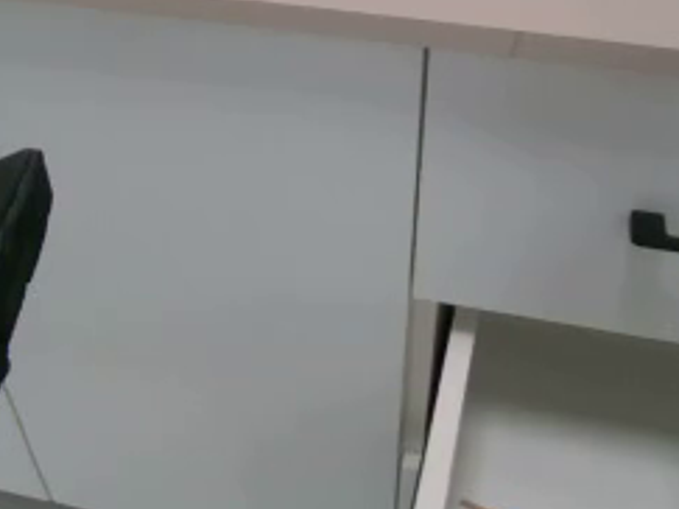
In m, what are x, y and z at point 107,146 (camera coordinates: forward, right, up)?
(0.634, -0.161, 0.074)

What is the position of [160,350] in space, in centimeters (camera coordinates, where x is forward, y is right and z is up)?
(77.1, -15.0, -8.1)

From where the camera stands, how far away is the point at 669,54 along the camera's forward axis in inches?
18.95

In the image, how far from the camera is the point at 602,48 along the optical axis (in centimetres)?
48.7

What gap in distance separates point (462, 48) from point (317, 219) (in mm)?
179

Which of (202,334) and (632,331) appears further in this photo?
(202,334)

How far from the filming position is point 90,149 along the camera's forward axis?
0.638 m

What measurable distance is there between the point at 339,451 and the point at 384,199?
29.0 cm

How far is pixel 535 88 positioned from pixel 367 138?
0.111m

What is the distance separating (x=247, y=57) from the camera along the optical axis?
55.8cm

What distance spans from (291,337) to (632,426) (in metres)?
0.312

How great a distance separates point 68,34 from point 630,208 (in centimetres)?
36.9

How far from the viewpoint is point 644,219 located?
0.569m

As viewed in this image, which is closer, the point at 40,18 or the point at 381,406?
the point at 40,18

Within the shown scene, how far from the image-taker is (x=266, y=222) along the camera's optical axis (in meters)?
0.649

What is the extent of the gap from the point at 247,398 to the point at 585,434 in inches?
11.49

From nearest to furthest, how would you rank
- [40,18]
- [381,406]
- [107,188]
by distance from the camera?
[40,18]
[107,188]
[381,406]

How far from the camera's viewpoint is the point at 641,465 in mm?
772

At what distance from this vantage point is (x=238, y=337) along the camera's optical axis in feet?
2.421

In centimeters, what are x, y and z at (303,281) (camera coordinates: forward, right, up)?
(68.1, -2.7, -2.0)

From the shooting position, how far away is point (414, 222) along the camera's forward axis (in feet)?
2.038

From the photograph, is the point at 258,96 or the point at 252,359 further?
the point at 252,359

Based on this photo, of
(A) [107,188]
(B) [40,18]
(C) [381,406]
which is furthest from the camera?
(C) [381,406]
